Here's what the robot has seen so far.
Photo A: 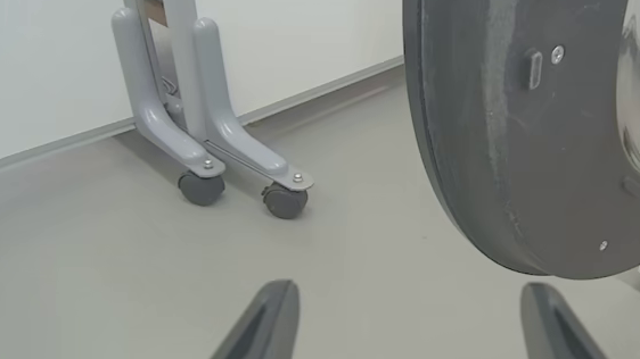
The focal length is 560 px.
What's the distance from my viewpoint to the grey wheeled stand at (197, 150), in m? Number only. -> 0.87
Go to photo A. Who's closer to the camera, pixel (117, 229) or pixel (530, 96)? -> pixel (530, 96)
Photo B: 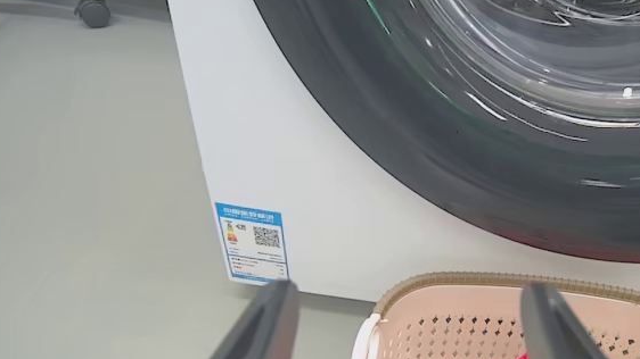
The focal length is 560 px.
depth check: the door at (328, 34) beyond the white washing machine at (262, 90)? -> No.
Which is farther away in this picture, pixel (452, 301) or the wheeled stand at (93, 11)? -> wheeled stand at (93, 11)
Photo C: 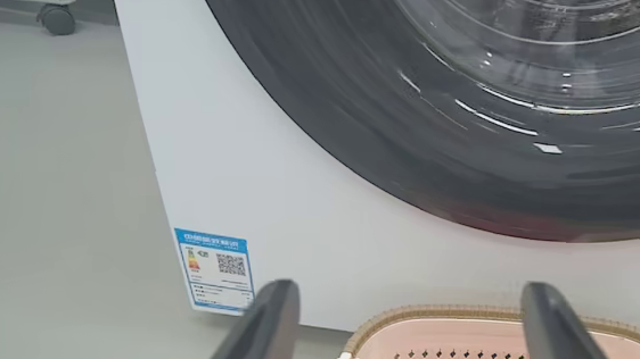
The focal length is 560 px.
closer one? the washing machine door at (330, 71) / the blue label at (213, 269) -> washing machine door
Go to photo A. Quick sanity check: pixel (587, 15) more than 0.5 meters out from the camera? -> No.
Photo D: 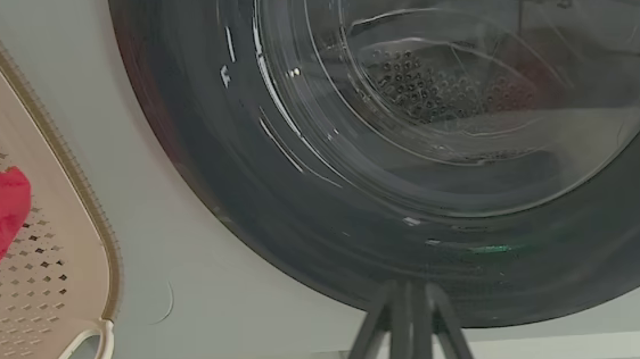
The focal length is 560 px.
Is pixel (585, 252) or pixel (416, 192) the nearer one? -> pixel (585, 252)
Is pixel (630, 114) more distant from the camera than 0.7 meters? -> No.
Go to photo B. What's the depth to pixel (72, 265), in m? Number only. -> 0.67
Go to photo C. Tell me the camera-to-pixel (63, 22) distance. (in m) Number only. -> 1.07
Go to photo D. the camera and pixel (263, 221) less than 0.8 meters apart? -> Yes.
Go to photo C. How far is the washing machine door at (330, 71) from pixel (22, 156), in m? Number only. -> 0.61
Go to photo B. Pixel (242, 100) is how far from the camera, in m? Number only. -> 0.47
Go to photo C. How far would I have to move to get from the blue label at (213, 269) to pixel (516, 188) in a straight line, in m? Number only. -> 0.30
